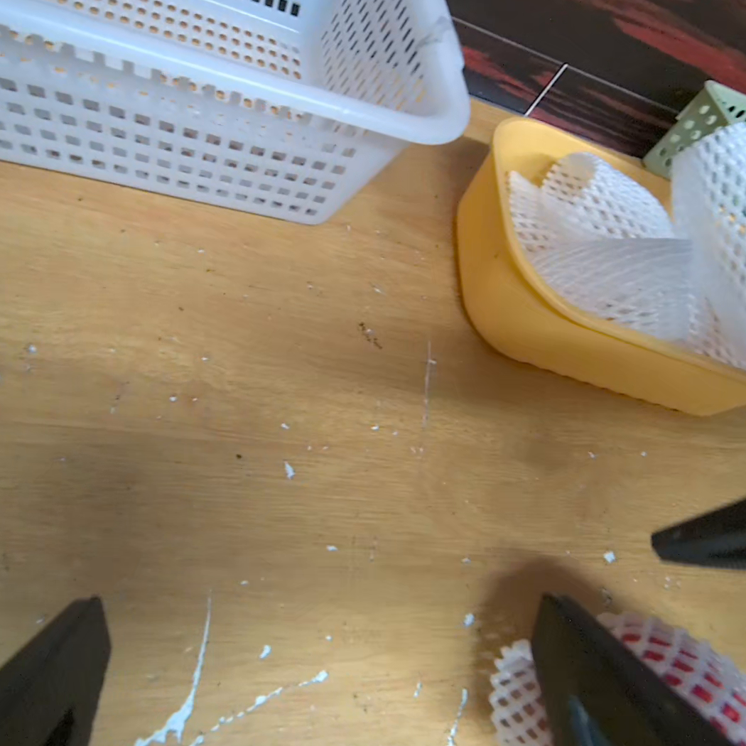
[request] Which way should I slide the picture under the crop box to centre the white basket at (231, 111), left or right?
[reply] right
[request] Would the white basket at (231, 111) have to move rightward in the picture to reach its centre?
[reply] yes
